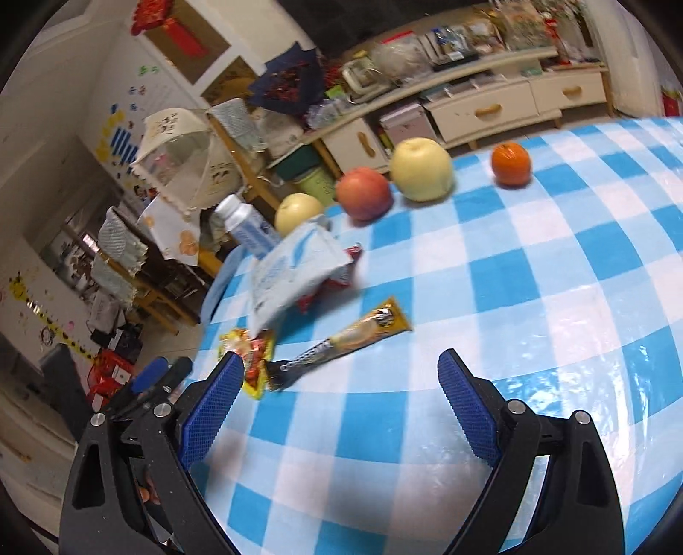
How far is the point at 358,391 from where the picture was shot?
0.204 metres

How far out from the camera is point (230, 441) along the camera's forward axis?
237 mm

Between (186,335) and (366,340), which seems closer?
(366,340)

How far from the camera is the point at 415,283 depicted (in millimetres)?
243

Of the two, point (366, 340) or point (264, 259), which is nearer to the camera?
point (366, 340)

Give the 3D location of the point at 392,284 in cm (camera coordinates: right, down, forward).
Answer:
(4.9, 0.2, 26.1)

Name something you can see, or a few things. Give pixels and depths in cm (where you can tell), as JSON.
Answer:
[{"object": "small orange", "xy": [510, 164], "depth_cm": 22.1}, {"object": "small red packet", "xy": [341, 273]}, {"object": "long thin gold wrapper", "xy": [346, 341], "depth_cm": 22.6}]

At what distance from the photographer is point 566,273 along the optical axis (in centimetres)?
15.4

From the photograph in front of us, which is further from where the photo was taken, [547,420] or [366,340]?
[366,340]

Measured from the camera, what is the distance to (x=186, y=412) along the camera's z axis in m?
0.069

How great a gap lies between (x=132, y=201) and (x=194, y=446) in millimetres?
3128

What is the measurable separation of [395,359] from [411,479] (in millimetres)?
99

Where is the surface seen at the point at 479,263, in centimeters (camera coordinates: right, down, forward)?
(12.2, -1.7, 21.4)

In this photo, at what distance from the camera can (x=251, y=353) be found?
0.275m

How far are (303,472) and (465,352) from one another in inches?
6.45

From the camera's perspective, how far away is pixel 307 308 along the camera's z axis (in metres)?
0.307

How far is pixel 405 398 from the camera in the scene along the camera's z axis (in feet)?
0.587

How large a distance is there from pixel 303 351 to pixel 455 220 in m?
0.216
